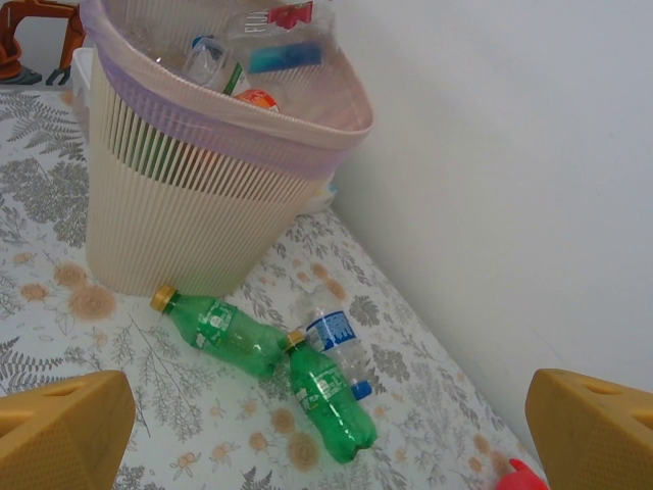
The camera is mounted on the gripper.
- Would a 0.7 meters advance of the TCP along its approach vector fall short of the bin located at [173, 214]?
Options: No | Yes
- No
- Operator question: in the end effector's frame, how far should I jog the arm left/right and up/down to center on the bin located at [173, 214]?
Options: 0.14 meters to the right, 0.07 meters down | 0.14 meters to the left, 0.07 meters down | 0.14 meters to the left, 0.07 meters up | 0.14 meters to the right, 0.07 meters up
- 0.14 meters to the left, 0.07 meters down
